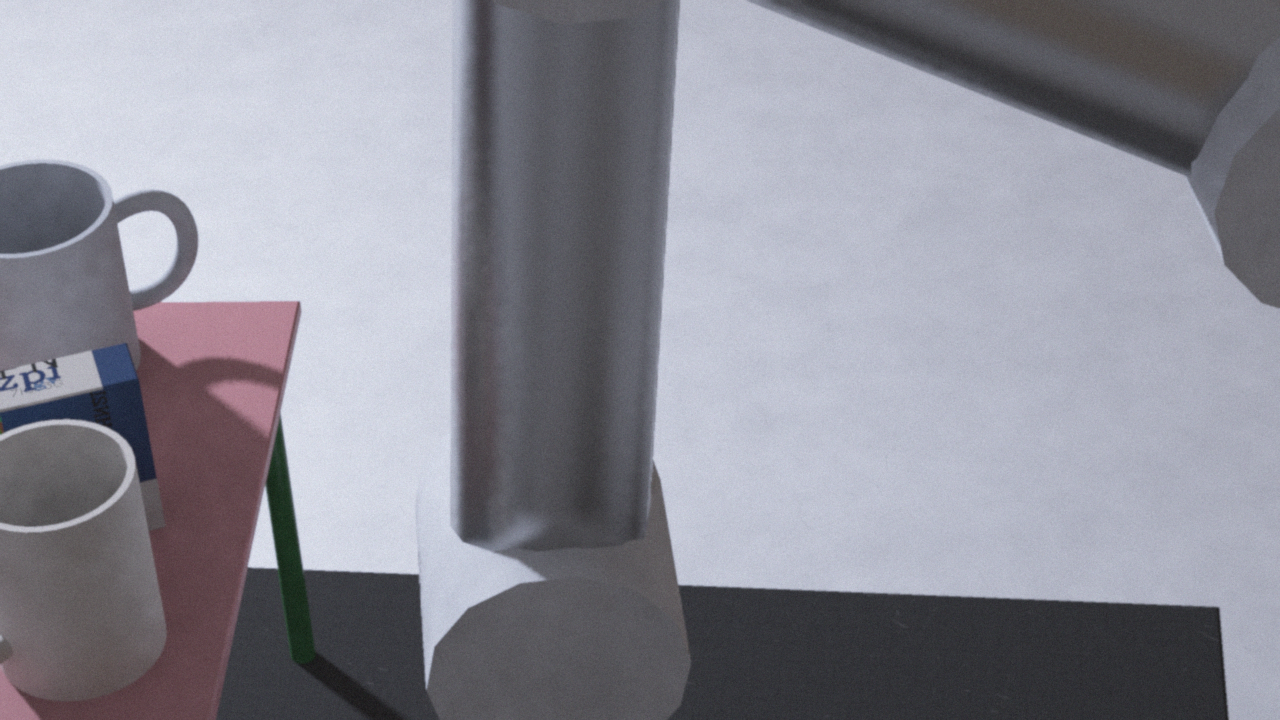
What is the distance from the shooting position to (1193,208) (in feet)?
9.433

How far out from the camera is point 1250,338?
2705mm

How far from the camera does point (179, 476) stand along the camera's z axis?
1.243m

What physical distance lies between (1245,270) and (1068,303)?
5.804ft

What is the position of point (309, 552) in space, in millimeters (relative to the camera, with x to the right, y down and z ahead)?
(-287, 167, 2514)

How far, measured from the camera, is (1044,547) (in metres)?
2.484

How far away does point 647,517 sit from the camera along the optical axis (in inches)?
45.45

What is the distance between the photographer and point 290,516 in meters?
1.379

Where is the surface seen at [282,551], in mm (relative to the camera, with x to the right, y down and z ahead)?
(-172, 92, 1390)

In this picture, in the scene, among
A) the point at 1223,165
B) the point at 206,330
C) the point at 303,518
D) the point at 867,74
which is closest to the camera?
the point at 1223,165

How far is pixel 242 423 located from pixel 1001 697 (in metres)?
0.396

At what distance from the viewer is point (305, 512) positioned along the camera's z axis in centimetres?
255.7

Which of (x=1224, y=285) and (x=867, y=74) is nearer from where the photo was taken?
(x=1224, y=285)

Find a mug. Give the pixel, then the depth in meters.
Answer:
[79,271], 1.244 meters

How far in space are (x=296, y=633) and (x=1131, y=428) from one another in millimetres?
1335

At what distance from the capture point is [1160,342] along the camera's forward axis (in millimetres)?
2705

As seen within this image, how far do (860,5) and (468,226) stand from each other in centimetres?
17.2

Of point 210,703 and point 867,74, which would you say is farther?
point 867,74
